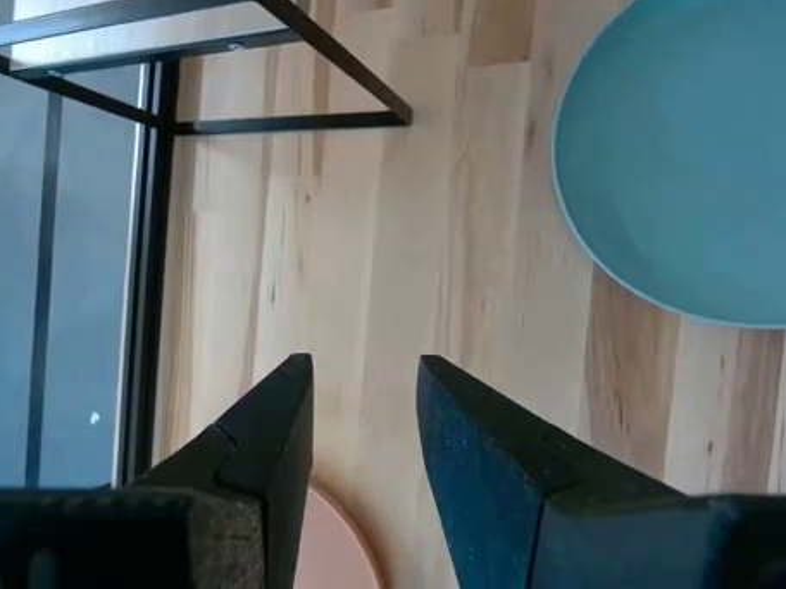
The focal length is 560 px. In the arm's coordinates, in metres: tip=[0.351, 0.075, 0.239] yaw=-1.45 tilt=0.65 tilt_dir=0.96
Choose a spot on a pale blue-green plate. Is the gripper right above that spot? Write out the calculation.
Pale blue-green plate: at (714, 123)
Going straight down, the gripper lands at: (552, 340)
Gap right in the picture ≈ 0.083 m
Gap up in the picture ≈ 0.113 m
Picture right, in the arm's axes = (cos(yaw), sin(yaw)) = (cos(-1.45), sin(-1.45)) = (0.121, -0.993)
Picture up, in the arm's axes = (-sin(yaw), cos(yaw)) = (0.993, 0.121)
Move = gap right * picture right + gap up * picture up = 0.083 * (0.121, -0.993) + 0.113 * (0.993, 0.121) = (0.122, -0.069) m
New position = tip + move = (0.351, 0.075) + (0.122, -0.069) = (0.473, 0.006) m
Distance to move = sqrt(0.122^2 + (-0.069)^2) = 0.140 m
Lined up (within 0.02 m)? 0.140 >= 0.02, so no
